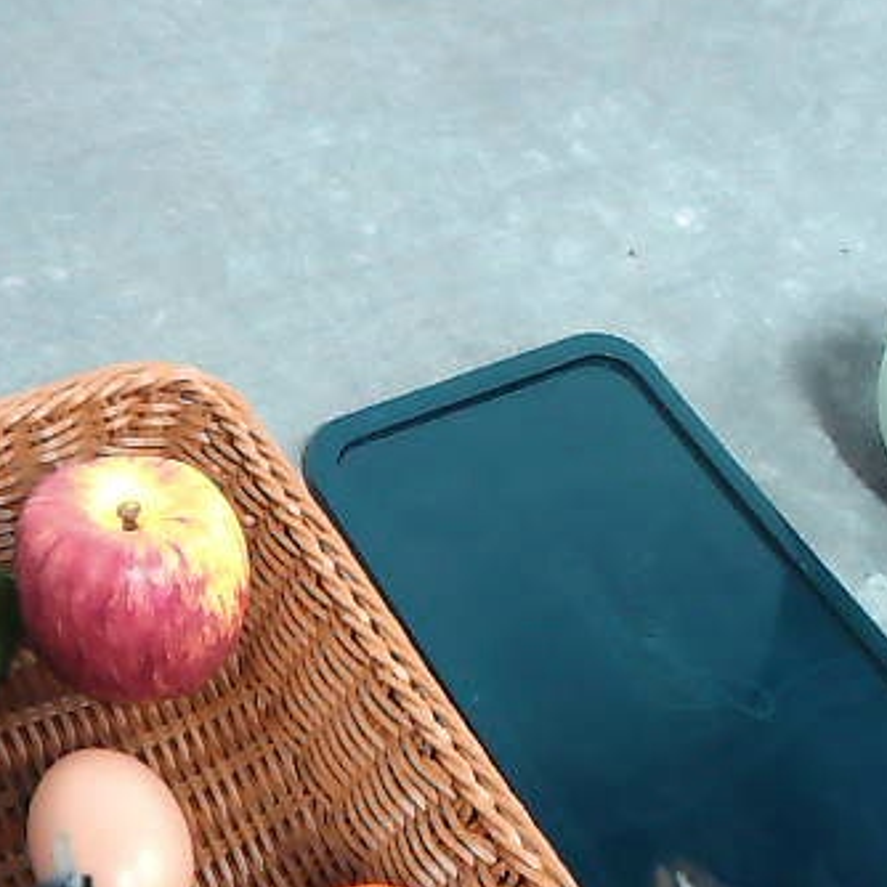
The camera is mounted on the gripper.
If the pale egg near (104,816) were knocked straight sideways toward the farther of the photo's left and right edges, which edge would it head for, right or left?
Right.

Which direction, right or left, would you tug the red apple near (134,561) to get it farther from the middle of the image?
Left.

